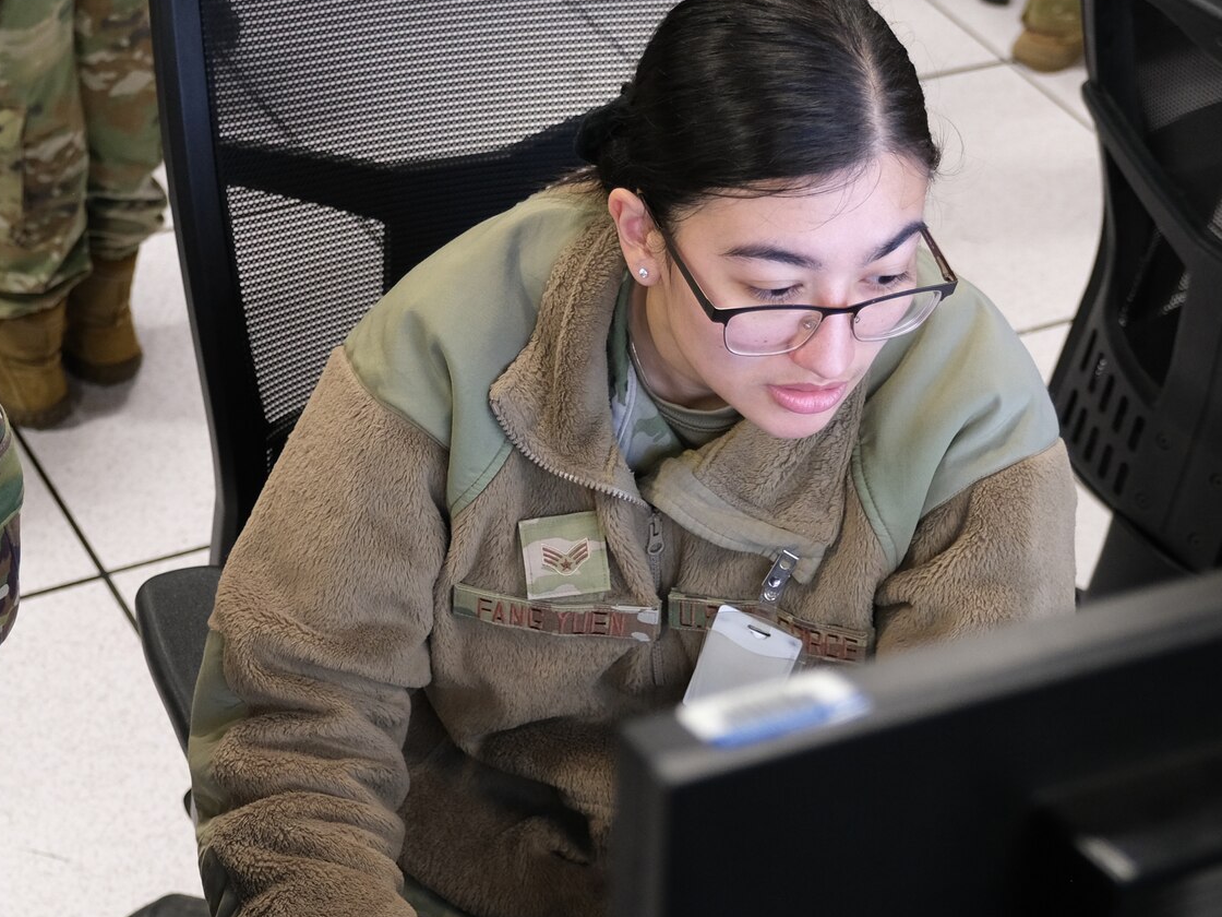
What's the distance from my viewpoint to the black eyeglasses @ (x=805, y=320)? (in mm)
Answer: Looks like 1626 millimeters.
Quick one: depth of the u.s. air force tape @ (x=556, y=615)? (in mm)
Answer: Somewhere near 1712 millimeters.
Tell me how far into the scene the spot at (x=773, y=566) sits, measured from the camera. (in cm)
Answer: It's roughly 169.9 centimeters from the lens.
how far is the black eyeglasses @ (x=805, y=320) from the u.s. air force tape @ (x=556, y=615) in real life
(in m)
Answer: Estimated: 0.219 meters.
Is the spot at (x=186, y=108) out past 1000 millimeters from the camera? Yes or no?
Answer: Yes.
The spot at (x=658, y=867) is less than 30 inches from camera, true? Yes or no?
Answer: No.
